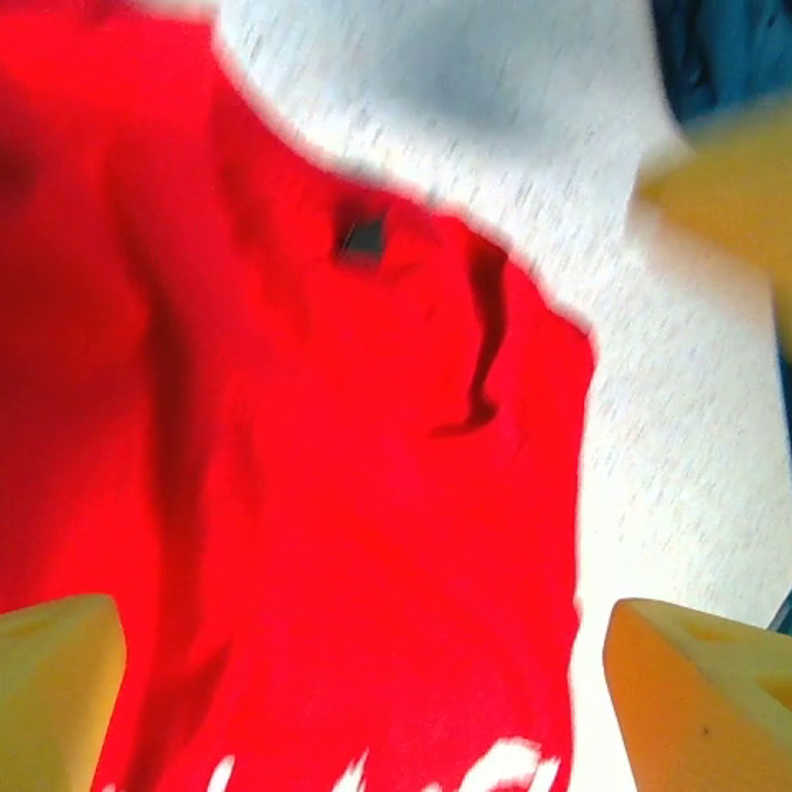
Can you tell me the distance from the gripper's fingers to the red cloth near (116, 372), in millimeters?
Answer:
roughly 84 millimeters
